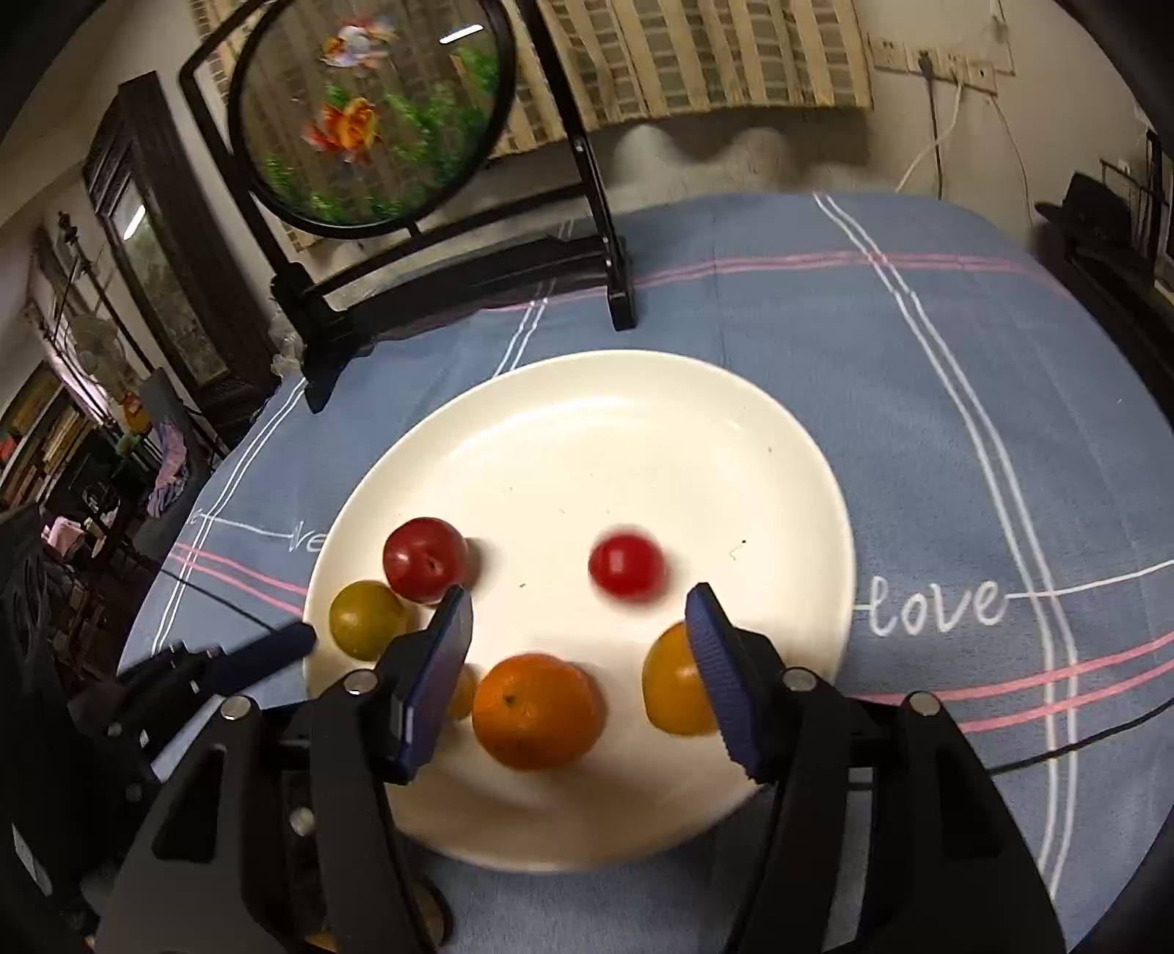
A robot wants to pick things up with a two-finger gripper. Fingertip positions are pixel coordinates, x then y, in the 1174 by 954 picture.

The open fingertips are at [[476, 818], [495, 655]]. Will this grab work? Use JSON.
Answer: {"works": false, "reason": "slips"}

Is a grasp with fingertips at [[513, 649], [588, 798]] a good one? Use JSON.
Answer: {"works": true}

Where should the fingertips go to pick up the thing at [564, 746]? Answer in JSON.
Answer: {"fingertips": [[507, 794], [584, 645]]}

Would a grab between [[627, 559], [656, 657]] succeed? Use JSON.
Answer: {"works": false, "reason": "blocked"}

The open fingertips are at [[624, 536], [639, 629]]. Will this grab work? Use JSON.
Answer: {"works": true}

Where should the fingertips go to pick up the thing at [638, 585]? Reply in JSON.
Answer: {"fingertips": [[574, 588], [688, 561]]}

